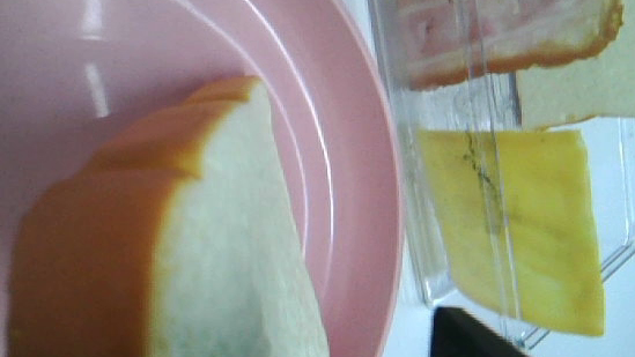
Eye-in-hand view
> Give the along-axis distance from the fingertip plane to the bacon. A rough figure will do.
91 millimetres.
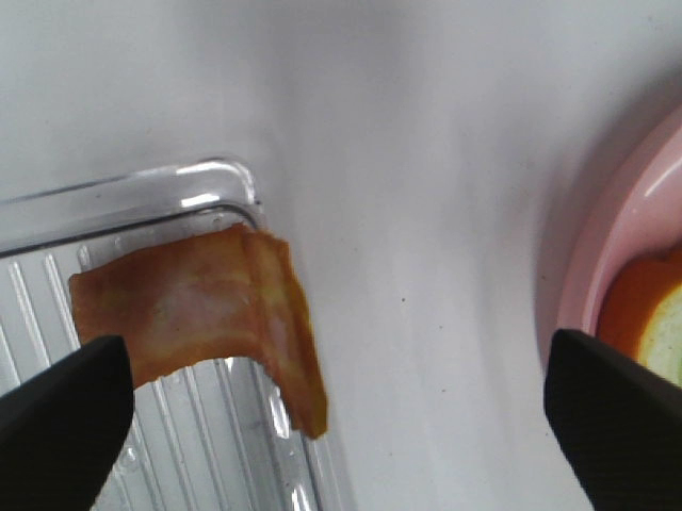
> Give the along-axis distance from the fingertip plane to the bacon. A rough figure will do.
55 millimetres.
